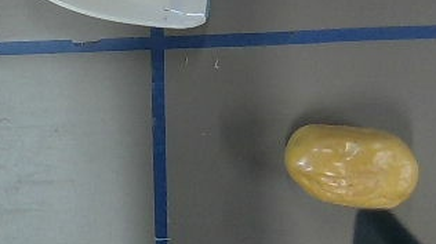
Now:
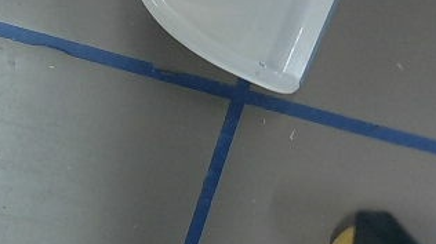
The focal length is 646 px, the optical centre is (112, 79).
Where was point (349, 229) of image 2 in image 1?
[297, 133]
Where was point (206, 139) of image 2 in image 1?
[141, 92]
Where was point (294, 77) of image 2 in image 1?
[200, 11]
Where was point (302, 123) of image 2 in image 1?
[222, 50]
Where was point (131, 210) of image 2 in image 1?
[97, 175]
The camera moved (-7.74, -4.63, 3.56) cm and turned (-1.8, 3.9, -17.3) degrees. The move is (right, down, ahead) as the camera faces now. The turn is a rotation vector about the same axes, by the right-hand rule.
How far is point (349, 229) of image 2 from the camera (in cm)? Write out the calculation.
Same point in image 1: (297, 133)
Lens distortion: small
Corrected for the turn = (297, 133) rotated by (1.8, -3.9, 17.3) degrees = (230, 157)
Shift in x = 230 − 349 = -119 px
Pixels from centre = 230 − 112 = 118 px
Depth = (focal length × move right − pixels from centre × move ahead) ÷ shift = (646 × (-7.74) − 118 × 3.56) ÷ (-119) = (-5000.04 − 420.08) ÷ (-119) = -5420.12 ÷ (-119) = 45.5 cm
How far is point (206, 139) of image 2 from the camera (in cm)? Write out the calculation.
Same point in image 1: (141, 92)
Lens distortion: small
Corrected for the turn = (141, 92) rotated by (1.8, -3.9, 17.3) degrees = (96, 73)
Shift in x = 96 − 206 = -110 px
Pixels from centre = 96 − 112 = -16 px
Depth = (focal length × move right − pixels from centre × move ahead) ÷ shift = (646 × (-7.74) − (-16) × 3.56) ÷ (-110) = (-5000.04 − (-56.96)) ÷ (-110) = -4943.08 ÷ (-110) = 44.9 cm
